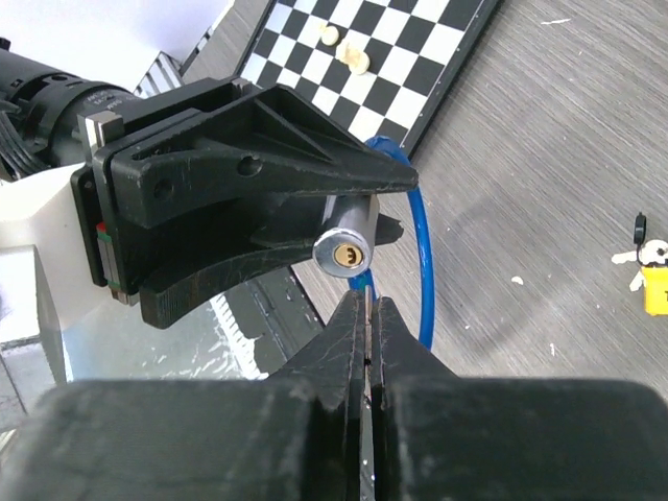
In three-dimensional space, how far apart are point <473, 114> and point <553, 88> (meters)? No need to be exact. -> about 0.08 m
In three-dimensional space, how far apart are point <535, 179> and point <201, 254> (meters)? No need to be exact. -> about 0.31 m
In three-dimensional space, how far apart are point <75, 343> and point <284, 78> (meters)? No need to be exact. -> about 0.58 m
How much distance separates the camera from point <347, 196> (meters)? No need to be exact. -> about 0.20 m
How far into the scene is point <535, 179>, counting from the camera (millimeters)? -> about 388 mm
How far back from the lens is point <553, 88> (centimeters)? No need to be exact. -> about 39 cm
